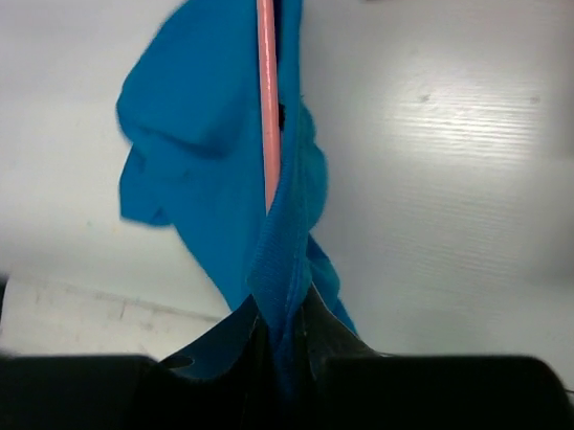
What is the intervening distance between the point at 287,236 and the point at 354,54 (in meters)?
0.337

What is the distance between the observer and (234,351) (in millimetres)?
81

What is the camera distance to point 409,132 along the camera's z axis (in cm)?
38.6

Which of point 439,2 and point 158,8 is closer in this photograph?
point 439,2

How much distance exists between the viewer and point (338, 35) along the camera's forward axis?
1.350 feet

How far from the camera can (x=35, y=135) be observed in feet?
1.638

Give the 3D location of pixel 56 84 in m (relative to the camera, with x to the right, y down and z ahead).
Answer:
(-0.270, -0.153, 0.496)

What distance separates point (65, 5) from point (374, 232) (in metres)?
0.448

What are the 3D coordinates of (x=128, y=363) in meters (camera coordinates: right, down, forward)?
(-0.013, 0.012, 0.034)

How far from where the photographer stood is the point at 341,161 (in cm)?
40.1

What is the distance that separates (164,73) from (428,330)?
32.6cm

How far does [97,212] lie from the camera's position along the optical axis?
0.469 meters

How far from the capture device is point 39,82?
0.503 m

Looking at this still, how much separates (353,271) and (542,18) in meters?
0.282

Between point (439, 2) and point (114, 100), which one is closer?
point (439, 2)

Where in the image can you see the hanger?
[267, 81]

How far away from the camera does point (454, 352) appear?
361 millimetres

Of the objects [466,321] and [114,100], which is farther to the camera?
[114,100]
